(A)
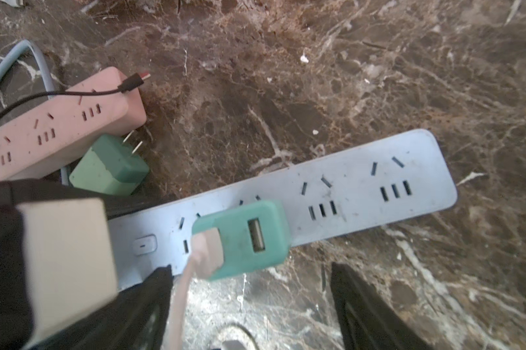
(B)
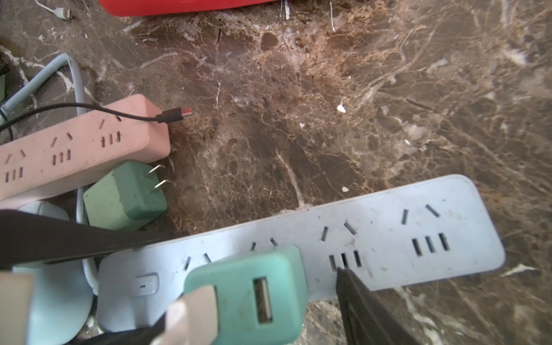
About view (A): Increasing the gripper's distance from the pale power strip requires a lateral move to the right.
